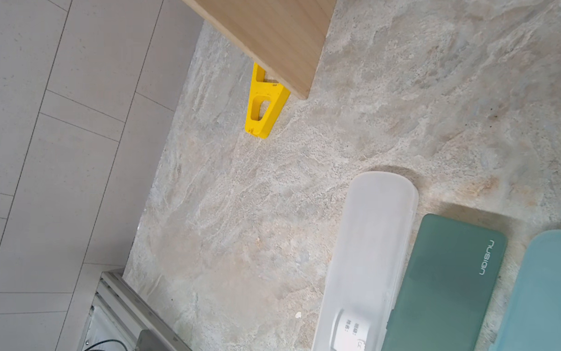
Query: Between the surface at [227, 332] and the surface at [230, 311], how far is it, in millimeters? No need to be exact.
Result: 27 millimetres
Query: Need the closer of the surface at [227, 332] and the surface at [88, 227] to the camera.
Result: the surface at [227, 332]
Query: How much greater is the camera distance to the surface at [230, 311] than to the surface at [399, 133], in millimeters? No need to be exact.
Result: 108 millimetres
